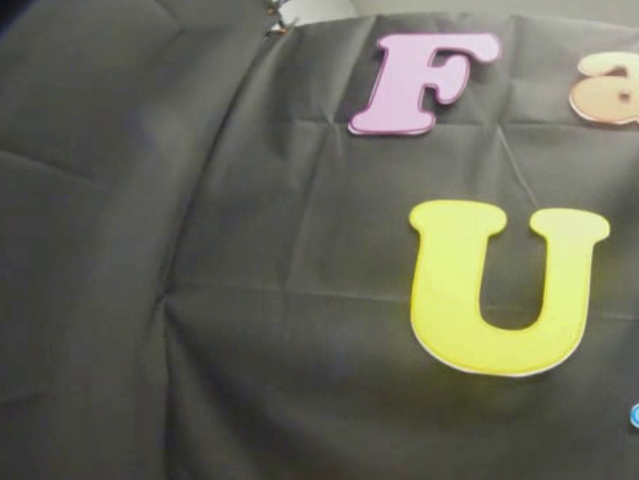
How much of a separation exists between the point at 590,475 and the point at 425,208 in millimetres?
610

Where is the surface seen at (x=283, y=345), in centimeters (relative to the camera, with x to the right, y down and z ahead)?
(-7.3, 20.9, 76.8)

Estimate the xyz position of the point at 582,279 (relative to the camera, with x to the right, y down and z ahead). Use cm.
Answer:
(41.8, 6.4, 58.3)

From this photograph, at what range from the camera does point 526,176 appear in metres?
0.681

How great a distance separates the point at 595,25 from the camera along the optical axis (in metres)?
0.727

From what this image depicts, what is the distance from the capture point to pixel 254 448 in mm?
754

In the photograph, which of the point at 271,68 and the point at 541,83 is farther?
the point at 271,68

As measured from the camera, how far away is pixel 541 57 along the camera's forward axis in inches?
29.45

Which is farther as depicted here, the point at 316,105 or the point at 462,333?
the point at 316,105

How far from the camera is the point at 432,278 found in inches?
27.04

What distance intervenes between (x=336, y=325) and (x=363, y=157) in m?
0.356

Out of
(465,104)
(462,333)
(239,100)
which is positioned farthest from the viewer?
(239,100)

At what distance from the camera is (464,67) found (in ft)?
2.652

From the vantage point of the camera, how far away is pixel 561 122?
68.7cm

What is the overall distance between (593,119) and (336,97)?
527 mm

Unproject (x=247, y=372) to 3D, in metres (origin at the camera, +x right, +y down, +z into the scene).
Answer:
(-0.153, 0.271, 0.785)

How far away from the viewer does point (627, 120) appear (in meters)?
0.642

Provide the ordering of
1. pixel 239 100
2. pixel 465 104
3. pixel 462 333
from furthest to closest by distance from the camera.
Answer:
pixel 239 100, pixel 465 104, pixel 462 333

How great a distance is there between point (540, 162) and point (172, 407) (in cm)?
90.3

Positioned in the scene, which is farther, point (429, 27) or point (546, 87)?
point (429, 27)

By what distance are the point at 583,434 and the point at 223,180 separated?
0.903m

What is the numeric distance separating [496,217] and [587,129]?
0.274m

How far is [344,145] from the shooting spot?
837 mm
